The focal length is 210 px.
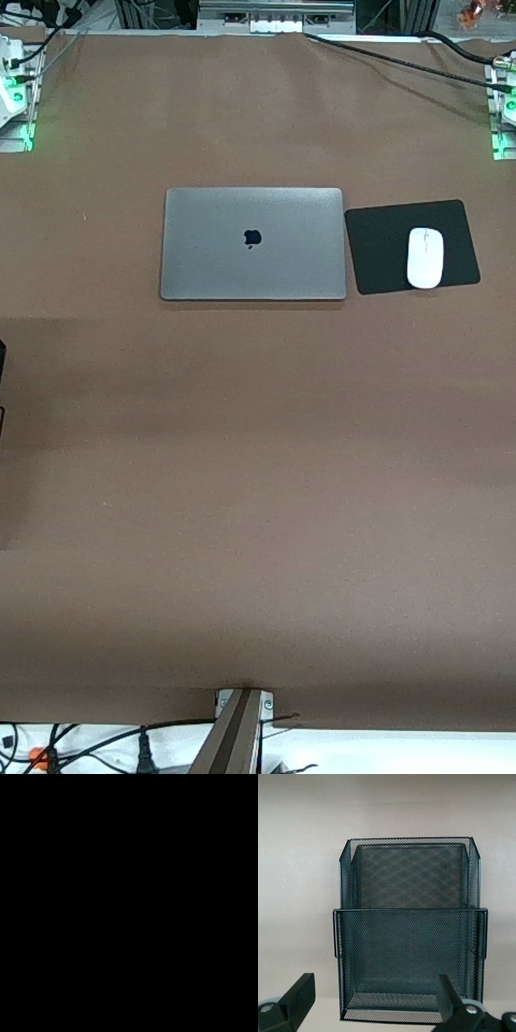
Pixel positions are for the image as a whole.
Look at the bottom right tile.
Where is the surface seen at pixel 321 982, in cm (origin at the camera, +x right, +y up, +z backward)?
(-16.6, -20.2, -52.9)

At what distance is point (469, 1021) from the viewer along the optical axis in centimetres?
9.5

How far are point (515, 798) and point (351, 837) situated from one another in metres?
0.377

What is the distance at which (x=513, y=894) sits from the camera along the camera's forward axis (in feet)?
1.525

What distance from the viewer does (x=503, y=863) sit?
46.1 centimetres

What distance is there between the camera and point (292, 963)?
53.3cm

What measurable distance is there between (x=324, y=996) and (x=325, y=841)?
0.388m

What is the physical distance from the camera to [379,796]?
0.476m

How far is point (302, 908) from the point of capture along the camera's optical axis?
518mm

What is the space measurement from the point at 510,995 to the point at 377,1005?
0.327 metres

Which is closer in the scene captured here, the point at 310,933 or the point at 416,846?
the point at 416,846

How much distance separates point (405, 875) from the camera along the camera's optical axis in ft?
1.588

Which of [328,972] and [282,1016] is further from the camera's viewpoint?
[328,972]

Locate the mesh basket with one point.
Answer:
[409, 930]

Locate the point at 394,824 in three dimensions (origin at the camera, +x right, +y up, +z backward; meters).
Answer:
(0.017, 0.180, -0.478)

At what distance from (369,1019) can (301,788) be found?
20.60 inches

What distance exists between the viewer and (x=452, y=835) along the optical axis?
1.534 ft

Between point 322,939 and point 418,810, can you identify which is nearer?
point 418,810
